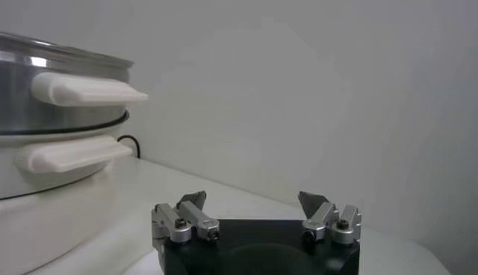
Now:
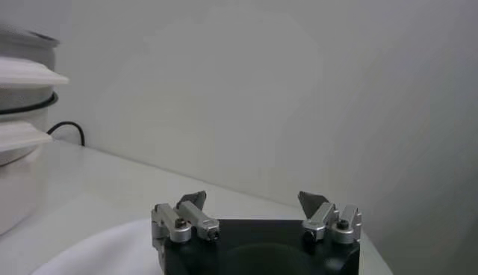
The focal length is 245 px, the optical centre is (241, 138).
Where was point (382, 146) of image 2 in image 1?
[453, 157]
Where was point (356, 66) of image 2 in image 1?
[419, 71]
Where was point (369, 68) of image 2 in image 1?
[434, 73]
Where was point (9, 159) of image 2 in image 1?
[92, 171]
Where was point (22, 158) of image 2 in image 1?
[101, 171]
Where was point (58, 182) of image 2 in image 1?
[122, 193]
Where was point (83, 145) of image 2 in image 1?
[138, 157]
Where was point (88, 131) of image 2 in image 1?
[143, 144]
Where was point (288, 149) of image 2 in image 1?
[343, 160]
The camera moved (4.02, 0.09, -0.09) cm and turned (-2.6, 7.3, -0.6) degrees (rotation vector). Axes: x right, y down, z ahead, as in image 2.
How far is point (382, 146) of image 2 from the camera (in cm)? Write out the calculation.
Match in image 1: (453, 157)
Lens distortion: small
Corrected for the turn = (453, 157) rotated by (2.6, -7.3, 0.6) degrees = (403, 146)
Disparity in x = 403 - 382 = 21 px
Pixels from centre = 403 - 241 = 162 px
Depth = (focal length · move right - pixels from centre · move ahead) / disparity = (245 · 4.02 - 162 · (-0.09)) / 21 = (984.9 - (-14.58)) / 21 = 999.48 / 21 = 47.6 cm
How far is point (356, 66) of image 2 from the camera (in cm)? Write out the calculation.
Match in image 1: (419, 71)
Lens distortion: small
Corrected for the turn = (419, 71) rotated by (2.6, -7.3, 0.6) degrees = (378, 66)
Disparity in x = 378 - 356 = 22 px
Pixels from centre = 378 - 241 = 137 px
Depth = (focal length · move right - pixels from centre · move ahead) / disparity = (245 · 4.02 - 137 · (-0.09)) / 22 = (984.9 - (-12.33)) / 22 = 997.23 / 22 = 45.3 cm
